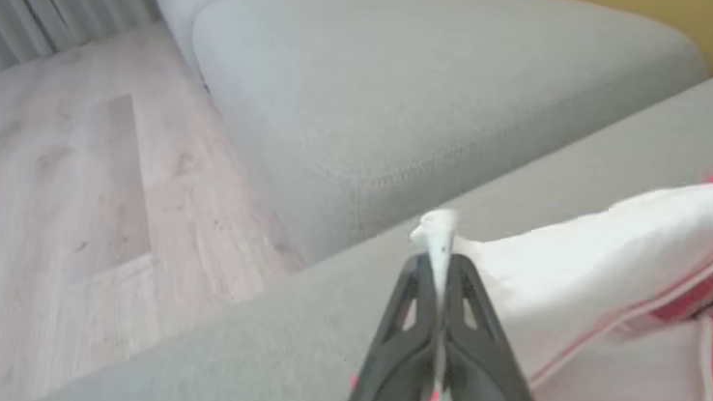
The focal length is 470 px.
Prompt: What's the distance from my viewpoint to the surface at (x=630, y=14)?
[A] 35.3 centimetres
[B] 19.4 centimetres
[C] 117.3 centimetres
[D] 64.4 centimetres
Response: [D]

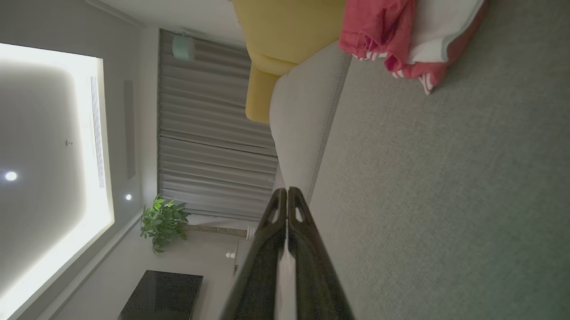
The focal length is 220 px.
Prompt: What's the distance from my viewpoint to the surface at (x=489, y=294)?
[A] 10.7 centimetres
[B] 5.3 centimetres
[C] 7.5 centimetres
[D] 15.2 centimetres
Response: [A]

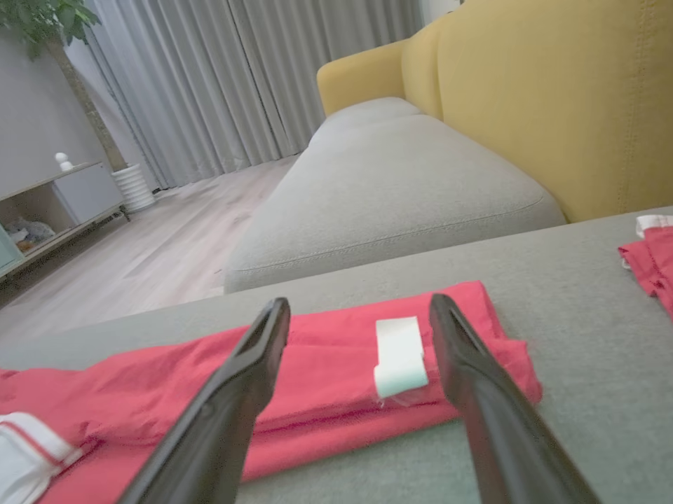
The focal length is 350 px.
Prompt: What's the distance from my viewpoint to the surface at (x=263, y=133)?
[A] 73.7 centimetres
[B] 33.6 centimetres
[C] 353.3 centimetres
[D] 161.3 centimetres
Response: [C]

